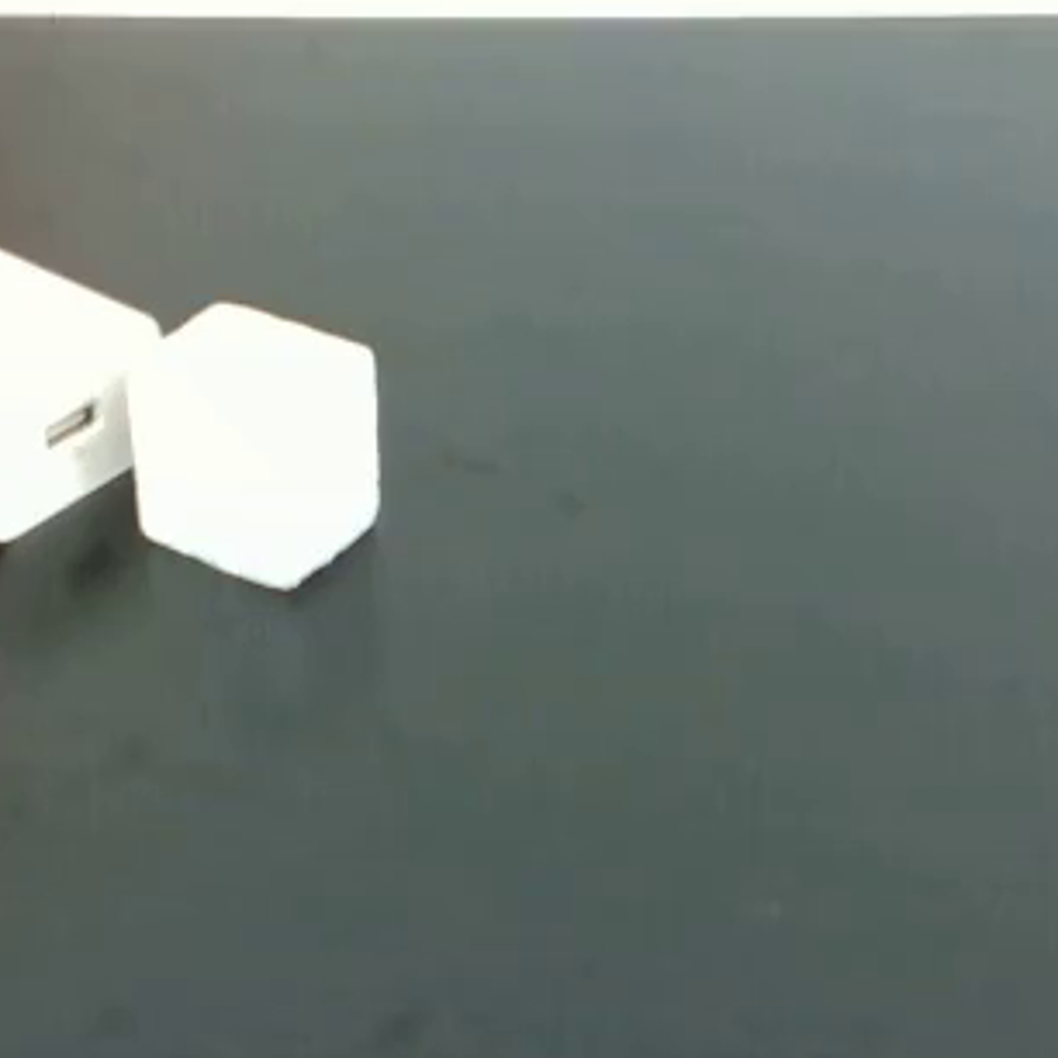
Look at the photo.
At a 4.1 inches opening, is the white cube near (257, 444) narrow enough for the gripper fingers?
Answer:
yes
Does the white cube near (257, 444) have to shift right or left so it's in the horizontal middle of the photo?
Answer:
right
